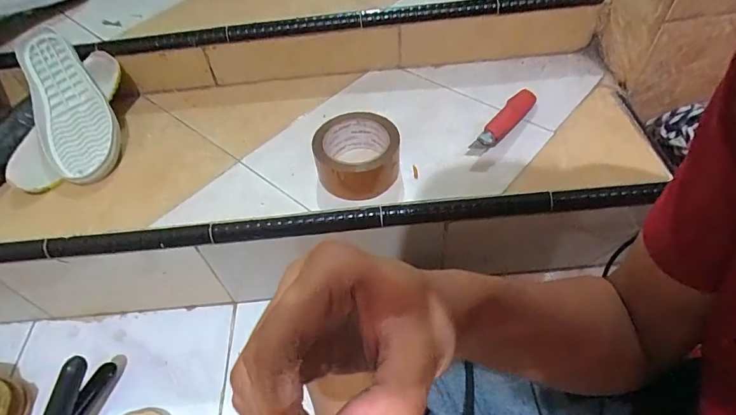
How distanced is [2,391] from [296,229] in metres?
0.417

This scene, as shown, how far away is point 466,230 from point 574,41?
15.68 inches

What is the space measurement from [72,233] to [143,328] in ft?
0.563

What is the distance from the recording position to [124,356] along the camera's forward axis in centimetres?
56.2

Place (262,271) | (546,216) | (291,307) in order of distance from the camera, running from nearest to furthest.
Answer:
(291,307), (546,216), (262,271)

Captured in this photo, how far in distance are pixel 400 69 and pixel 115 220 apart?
18.29 inches

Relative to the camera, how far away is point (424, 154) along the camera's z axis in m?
0.561

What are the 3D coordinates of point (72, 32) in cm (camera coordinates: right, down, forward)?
(-43.8, -25.9, 62.3)

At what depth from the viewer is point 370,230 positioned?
49.9cm

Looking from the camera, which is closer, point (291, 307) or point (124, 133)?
point (291, 307)

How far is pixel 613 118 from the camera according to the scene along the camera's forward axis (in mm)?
588

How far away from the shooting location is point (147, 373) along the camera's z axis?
55.4 centimetres

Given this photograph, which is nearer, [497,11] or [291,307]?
[291,307]

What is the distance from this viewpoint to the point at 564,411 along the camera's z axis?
0.376 meters

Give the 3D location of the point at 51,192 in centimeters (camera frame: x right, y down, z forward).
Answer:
(-40.4, -1.9, 53.6)

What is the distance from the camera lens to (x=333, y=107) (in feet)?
2.074

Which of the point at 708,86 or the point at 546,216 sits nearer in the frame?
the point at 546,216

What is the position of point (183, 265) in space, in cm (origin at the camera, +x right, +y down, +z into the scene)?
(-23.2, 7.3, 52.8)

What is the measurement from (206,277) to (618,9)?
69.4cm

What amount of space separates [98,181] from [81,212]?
4.5cm

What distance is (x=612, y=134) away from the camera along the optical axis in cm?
56.4

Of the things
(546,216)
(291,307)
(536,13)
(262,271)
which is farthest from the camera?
(536,13)

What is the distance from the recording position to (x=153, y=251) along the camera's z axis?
0.501 m
